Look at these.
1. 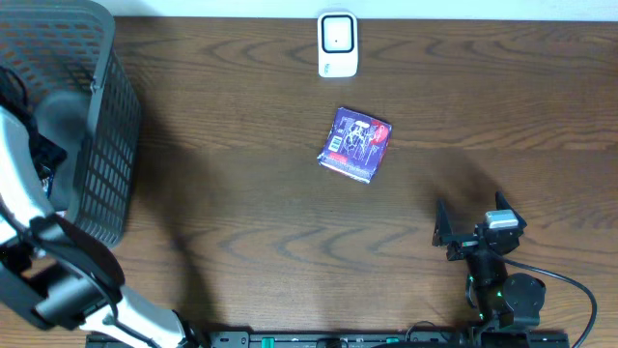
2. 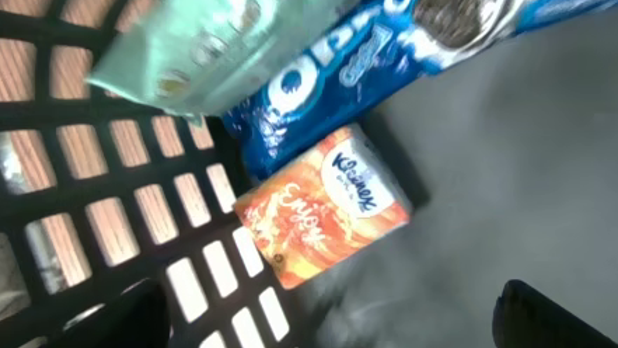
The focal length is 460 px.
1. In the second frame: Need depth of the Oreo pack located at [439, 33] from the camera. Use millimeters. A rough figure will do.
185 mm.
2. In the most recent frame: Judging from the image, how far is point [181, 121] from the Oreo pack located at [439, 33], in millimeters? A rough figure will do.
130 mm.
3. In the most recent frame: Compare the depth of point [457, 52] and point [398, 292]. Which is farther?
Point [398, 292].
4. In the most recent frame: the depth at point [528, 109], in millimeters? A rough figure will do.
202 mm.
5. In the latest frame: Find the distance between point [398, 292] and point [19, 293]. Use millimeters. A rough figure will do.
168 mm.
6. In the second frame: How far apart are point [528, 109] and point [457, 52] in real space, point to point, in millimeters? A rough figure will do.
46 mm.
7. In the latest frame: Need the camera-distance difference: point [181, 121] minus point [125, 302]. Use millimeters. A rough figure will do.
142 mm.
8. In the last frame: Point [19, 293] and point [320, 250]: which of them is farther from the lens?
Point [320, 250].
